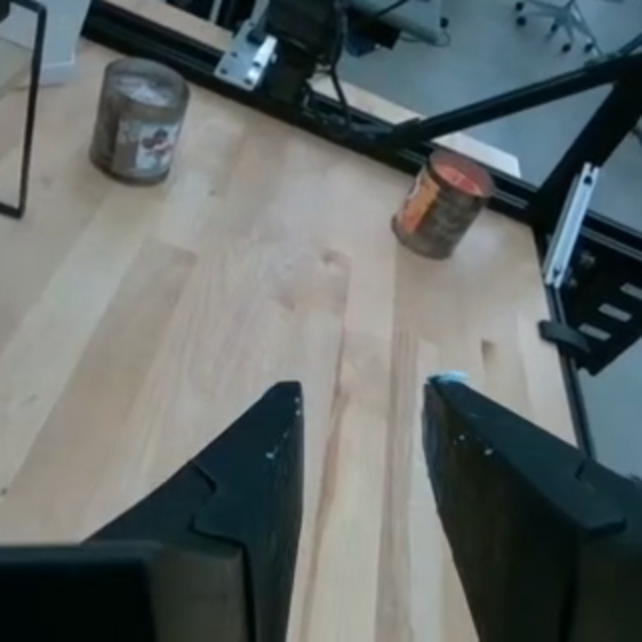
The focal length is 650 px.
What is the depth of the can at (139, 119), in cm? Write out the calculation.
Actual size ≈ 11.1 cm
Edge pixels: (127, 183), (151, 61)
Apparent size = √((151 - 127)² + (183 - 61)²) = 124 px
Distance from the camera = focal length · actual size / apparent size = 650 · 11.1 / 124 = 58.2 cm
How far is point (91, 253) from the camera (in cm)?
52.4
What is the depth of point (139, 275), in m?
0.525
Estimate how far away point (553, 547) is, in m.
0.063
